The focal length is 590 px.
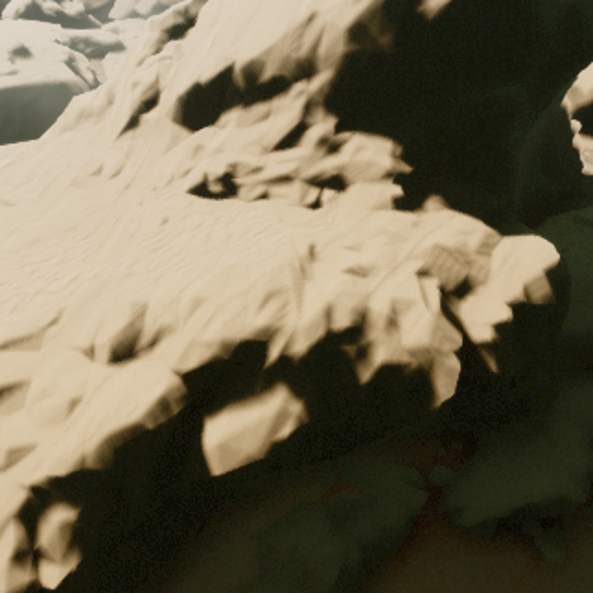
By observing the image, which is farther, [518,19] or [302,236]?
[518,19]

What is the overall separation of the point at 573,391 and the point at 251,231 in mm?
8513

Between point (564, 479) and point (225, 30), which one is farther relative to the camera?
point (225, 30)

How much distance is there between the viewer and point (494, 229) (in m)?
13.5

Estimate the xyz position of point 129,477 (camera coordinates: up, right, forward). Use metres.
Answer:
(-3.57, -3.29, 10.96)

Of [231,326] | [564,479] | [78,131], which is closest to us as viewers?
[231,326]

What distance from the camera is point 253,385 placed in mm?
11234

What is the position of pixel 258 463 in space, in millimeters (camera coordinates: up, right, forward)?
(-3166, -769, 10985)

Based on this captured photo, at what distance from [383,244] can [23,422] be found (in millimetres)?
8510

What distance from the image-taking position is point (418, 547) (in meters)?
12.4

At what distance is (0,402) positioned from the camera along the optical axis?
38.9 feet

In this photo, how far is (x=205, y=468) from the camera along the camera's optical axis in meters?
11.0

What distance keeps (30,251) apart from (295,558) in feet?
36.5

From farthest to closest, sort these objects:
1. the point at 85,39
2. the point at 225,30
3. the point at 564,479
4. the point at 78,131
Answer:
1. the point at 85,39
2. the point at 78,131
3. the point at 225,30
4. the point at 564,479

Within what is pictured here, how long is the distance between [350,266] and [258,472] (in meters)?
4.53

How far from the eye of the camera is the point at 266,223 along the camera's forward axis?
1350cm

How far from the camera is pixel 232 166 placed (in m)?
15.6

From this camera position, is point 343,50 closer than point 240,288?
No

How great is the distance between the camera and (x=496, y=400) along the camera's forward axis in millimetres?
12662

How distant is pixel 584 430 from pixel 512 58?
840 centimetres

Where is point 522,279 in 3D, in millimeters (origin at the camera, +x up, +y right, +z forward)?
(283, 4240, 12506)

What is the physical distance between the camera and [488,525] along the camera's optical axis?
12662 mm

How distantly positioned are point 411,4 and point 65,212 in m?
10.7
